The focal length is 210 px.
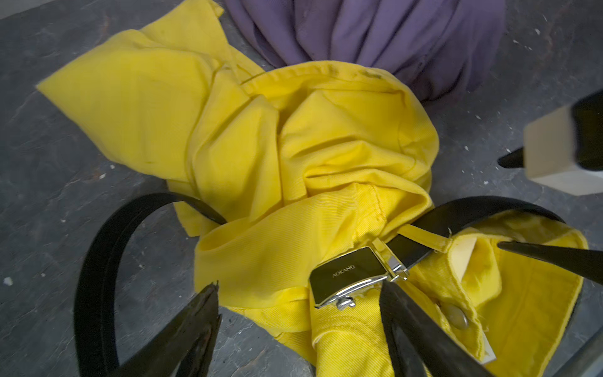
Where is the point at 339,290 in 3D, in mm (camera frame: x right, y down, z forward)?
(30, 81, 166)

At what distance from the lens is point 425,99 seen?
10.54 inches

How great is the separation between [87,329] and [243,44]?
36.0cm

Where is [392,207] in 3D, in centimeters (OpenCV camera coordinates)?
(8.9, 2.5, 20.5)

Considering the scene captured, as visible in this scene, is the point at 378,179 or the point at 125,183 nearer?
the point at 378,179

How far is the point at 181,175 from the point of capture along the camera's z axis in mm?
217

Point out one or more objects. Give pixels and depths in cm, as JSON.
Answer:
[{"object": "black belt", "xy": [97, 261], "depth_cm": 22.4}]

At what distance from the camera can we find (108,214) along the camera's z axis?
0.792 feet

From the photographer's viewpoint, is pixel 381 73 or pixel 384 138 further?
pixel 384 138

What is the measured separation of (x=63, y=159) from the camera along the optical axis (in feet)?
0.831

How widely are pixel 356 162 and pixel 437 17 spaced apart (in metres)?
0.170

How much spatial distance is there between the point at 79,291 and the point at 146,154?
0.150 m

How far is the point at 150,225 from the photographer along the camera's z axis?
0.241 m

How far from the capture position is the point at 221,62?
26.2 cm

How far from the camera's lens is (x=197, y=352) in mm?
76

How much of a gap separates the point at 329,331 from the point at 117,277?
0.230m

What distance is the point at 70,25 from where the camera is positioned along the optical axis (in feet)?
0.974
